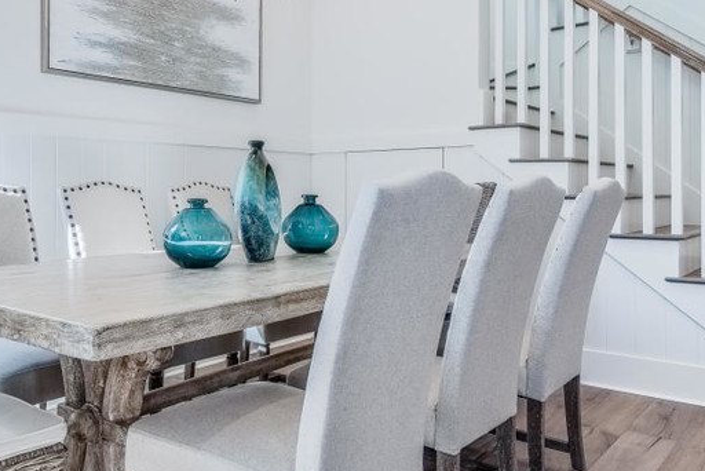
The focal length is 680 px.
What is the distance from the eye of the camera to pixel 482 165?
382 centimetres

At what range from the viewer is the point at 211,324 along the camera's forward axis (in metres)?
1.27

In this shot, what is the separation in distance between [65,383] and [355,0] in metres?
3.30

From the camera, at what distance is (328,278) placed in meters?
1.67

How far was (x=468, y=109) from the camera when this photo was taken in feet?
12.7

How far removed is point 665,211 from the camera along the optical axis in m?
4.12

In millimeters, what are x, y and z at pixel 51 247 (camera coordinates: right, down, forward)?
(-1293, 52, 2793)

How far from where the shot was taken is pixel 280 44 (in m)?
4.16

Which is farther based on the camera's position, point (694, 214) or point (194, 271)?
point (694, 214)

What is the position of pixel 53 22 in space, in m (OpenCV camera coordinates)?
(-1.30, -0.92, 2.77)

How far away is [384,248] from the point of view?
112 centimetres

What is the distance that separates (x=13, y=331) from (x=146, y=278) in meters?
0.49

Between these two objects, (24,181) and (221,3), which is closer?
(24,181)

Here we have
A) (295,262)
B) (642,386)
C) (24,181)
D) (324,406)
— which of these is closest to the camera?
(324,406)

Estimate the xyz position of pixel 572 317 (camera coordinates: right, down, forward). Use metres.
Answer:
(0.64, 0.24, 2.15)

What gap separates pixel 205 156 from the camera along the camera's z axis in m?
3.57

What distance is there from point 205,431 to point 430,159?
9.50 ft

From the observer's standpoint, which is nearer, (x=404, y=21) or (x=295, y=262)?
(x=295, y=262)

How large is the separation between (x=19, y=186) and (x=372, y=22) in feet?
8.03

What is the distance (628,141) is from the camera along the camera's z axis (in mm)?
4436

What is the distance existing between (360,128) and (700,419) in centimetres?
233

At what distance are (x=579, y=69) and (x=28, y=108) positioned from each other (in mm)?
3589

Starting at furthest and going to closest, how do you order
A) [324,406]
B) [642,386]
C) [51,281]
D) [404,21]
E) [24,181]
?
[404,21] > [642,386] > [24,181] > [51,281] > [324,406]
